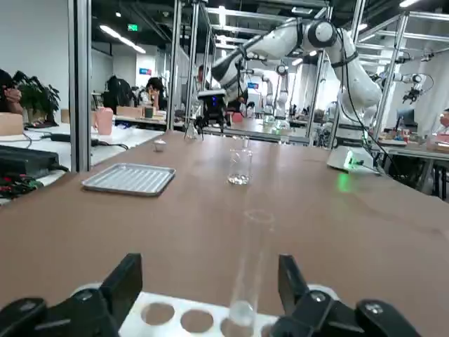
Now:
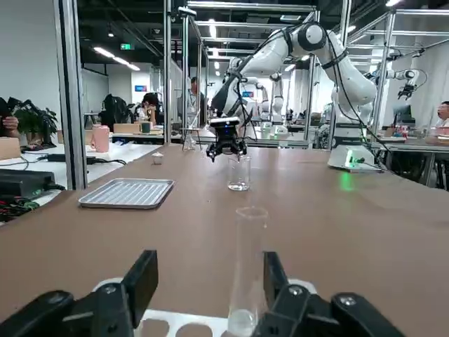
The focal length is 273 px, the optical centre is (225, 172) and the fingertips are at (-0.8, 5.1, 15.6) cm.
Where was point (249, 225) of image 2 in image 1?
[256, 227]
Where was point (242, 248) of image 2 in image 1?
[247, 247]
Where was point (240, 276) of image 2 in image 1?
[244, 272]
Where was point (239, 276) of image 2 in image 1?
[244, 272]
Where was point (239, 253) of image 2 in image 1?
[244, 252]
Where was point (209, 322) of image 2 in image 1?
[210, 310]
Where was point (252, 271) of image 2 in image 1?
[255, 266]
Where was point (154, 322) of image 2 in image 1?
[160, 305]
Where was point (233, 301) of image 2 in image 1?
[236, 294]
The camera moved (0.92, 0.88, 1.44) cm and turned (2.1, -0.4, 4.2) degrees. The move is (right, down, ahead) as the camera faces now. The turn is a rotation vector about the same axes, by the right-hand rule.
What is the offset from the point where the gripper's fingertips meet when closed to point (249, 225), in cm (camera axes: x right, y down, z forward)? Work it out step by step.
Same point in image 1: (256, 227)
Lens distortion: small
Corrected for the turn = (256, 227) rotated by (-2.1, 0.4, -4.2) degrees = (263, 235)
Parallax in x = 263 − 249 = 14 px
Pixels from centre = 263 − 225 = 38 px
Depth = (focal length × move right − pixels from centre × move ahead) ÷ parallax = (273 × 0.92 − 38 × 1.44) ÷ 14 = (251.16 − 54.72) ÷ 14 = 196.44 ÷ 14 = 14.0 cm
Right of the camera = (x − centre x) × depth ÷ focal length = (249 − 225) × 14.0 ÷ 273 = 1.2 cm
Down from the camera = (y − centre y) × depth ÷ focal length = (225 − 172) × 14.0 ÷ 273 = 2.7 cm
From the fingertips = (right, down, depth) − fingertips = (1.2, 2.7, 14.0) − (-0.8, 5.1, 15.6) = (2.0, -2.4, -1.6) cm
Between the fingers? no
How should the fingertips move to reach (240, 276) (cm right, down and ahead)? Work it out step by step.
Same point in image 1: (244, 272)
Lens distortion: small
Corrected for the turn = (244, 272) rotated by (-2.1, 0.4, -4.2) degrees = (254, 282)
Parallax in x = 254 − 240 = 14 px
Pixels from centre = 254 − 225 = 29 px
Depth = (focal length × move right − pixels from centre × move ahead) ÷ parallax = (273 × 0.92 − 29 × 1.44) ÷ 14 = (251.16 − 41.76) ÷ 14 = 209.4 ÷ 14 = 15.0 cm
Right of the camera = (x − centre x) × depth ÷ focal length = (240 − 225) × 15.0 ÷ 273 = 0.8 cm
Down from the camera = (y − centre y) × depth ÷ focal length = (276 − 172) × 15.0 ÷ 273 = 5.7 cm
From the fingertips = (right, down, depth) − fingertips = (0.8, 5.7, 15.0) − (-0.8, 5.1, 15.6) = (1.6, 0.6, -0.6) cm
Between the fingers? yes
